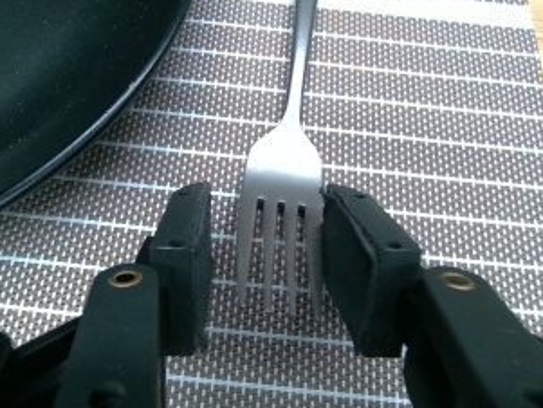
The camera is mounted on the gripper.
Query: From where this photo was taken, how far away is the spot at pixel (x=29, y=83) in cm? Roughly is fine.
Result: 11 centimetres
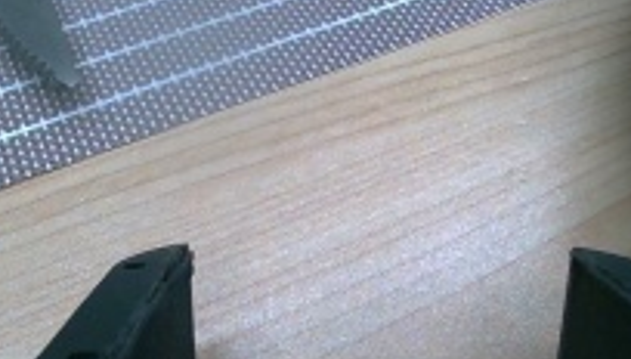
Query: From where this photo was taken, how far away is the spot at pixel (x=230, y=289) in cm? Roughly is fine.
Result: 11 centimetres
